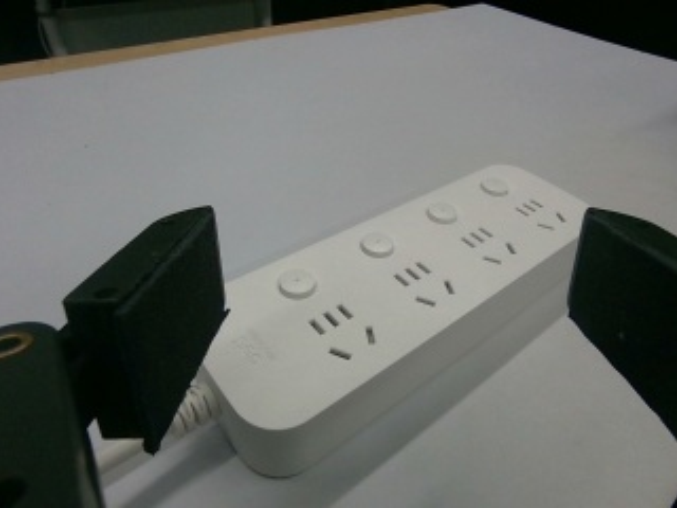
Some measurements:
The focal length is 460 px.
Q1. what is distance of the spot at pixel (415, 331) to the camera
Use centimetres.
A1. 16.9 centimetres

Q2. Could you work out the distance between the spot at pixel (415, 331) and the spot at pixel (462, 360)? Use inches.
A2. 1.6 inches

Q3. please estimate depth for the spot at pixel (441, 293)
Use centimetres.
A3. 18.5 centimetres

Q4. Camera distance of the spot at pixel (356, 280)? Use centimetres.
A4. 18.8 centimetres

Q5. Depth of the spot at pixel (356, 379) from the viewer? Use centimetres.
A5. 15.3 centimetres

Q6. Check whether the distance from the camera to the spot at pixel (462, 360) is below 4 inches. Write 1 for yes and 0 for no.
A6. 0

